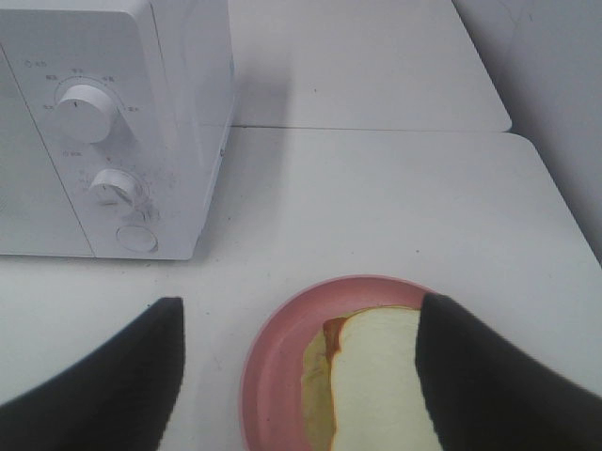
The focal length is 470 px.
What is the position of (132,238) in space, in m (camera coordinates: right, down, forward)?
(-0.152, 0.028, 0.427)

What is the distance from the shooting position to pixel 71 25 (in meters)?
0.293

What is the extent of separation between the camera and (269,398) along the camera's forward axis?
1.204 ft

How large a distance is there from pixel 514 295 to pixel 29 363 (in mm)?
428

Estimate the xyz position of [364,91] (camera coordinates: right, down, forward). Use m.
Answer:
(0.095, -0.174, 0.702)

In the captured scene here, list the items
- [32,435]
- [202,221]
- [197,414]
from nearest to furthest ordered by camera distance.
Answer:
[32,435], [197,414], [202,221]

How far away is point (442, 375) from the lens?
104mm

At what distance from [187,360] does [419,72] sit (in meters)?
0.563

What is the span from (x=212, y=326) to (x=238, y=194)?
17.3 cm

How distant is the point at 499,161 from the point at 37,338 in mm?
535

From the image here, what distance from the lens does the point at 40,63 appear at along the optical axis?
1.020 feet

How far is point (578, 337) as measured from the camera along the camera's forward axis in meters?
0.412

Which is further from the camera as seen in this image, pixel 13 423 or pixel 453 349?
pixel 453 349

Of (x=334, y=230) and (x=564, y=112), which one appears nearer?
(x=334, y=230)

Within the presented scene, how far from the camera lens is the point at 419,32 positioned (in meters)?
0.850

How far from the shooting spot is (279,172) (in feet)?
1.866

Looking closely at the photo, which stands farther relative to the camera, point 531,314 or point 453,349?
point 531,314

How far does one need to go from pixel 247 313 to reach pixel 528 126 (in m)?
0.488

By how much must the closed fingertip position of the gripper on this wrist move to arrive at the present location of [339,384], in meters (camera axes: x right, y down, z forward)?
(0.026, 0.091, 0.207)

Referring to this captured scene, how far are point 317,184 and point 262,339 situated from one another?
225 mm

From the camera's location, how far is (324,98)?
0.689 m

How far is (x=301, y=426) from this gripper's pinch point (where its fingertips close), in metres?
0.268

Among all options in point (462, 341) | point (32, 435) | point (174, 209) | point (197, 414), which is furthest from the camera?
point (174, 209)

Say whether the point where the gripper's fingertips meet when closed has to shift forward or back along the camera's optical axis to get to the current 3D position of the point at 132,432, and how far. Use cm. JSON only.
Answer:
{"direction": "back", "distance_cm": 3.5}

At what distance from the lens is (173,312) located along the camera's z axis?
107 millimetres

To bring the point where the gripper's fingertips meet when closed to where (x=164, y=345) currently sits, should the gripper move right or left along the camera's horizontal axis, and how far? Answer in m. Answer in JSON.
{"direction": "left", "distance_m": 0.030}

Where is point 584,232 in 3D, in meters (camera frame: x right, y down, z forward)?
(0.320, 0.028, 0.536)
